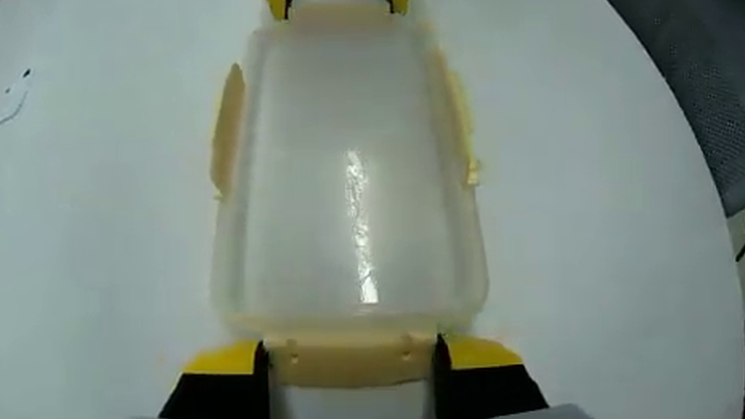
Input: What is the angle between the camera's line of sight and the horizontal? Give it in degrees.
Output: ~70 degrees.
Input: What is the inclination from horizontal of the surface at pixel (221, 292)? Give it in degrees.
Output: ~0 degrees.
